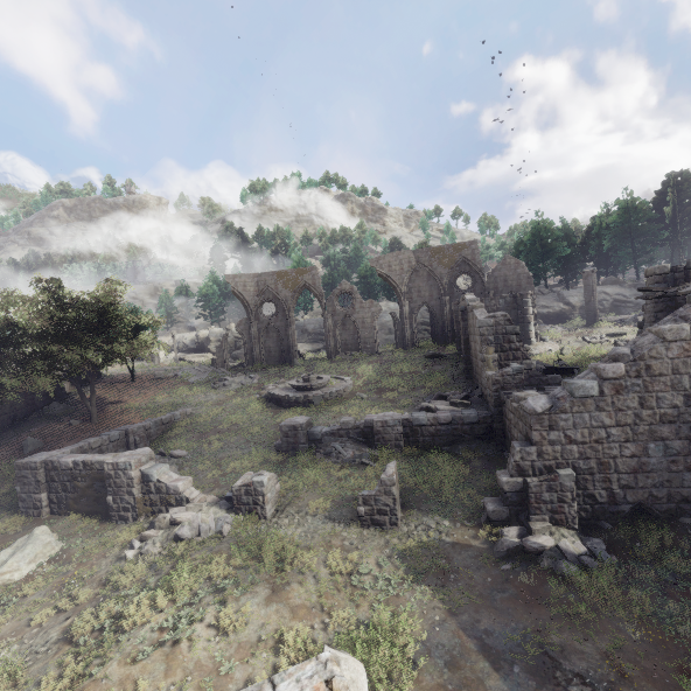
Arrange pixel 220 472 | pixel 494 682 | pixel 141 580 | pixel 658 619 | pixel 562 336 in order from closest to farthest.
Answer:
pixel 494 682 → pixel 658 619 → pixel 141 580 → pixel 220 472 → pixel 562 336

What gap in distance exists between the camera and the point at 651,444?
441 inches

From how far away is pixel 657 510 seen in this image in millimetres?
11287

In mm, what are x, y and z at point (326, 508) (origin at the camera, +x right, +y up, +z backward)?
(-720, -5967, -13570)

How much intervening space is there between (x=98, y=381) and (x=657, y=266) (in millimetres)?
44085

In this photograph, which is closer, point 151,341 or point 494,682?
point 494,682

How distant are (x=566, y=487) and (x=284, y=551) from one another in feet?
28.5

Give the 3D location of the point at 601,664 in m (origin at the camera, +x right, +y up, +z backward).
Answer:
(5.25, -6.57, -7.76)

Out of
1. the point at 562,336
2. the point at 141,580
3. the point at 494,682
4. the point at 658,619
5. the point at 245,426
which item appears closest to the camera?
the point at 494,682

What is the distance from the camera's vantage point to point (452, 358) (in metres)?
31.0

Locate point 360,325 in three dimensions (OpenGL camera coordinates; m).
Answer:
(1.44, 2.04, -38.24)

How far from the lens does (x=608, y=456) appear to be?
11420mm

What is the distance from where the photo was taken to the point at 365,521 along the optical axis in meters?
12.5

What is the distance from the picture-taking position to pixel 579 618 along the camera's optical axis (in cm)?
874

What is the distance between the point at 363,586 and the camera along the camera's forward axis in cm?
1035

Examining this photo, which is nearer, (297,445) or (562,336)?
(297,445)

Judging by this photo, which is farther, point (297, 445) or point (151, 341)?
point (151, 341)

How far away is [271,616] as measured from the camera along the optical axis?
905 cm

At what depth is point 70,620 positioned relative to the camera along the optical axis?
9.62 m

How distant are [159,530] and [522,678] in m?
11.5

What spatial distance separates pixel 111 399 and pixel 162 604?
1034 inches

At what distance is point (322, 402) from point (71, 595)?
51.2ft

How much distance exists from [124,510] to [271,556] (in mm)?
7564
